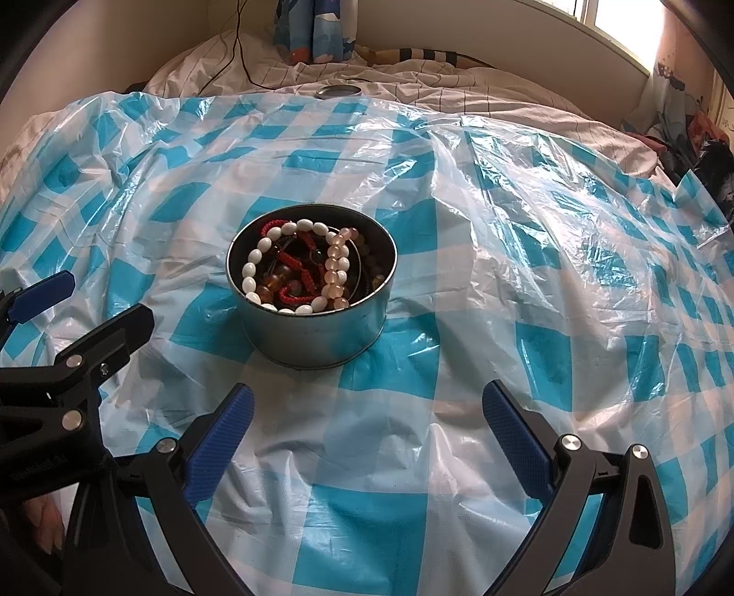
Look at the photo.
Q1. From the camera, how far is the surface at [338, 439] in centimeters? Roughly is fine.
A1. 13

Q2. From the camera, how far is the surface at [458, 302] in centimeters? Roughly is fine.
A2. 17

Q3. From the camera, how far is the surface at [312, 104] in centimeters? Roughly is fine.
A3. 42

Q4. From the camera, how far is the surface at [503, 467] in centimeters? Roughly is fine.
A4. 12

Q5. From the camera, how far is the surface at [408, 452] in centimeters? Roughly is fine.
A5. 13

